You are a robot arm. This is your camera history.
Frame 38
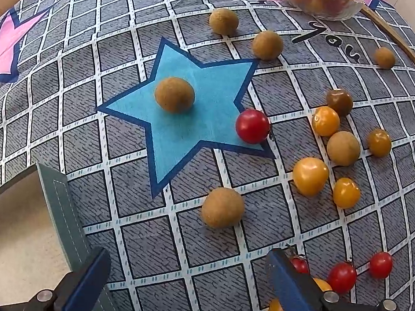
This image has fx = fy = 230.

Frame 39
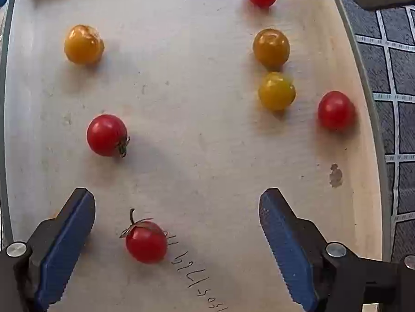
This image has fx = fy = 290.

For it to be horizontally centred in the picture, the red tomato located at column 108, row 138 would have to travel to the right.
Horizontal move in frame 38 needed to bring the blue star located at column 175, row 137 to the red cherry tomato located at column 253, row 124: right.
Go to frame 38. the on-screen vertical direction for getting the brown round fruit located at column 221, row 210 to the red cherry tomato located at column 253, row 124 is up
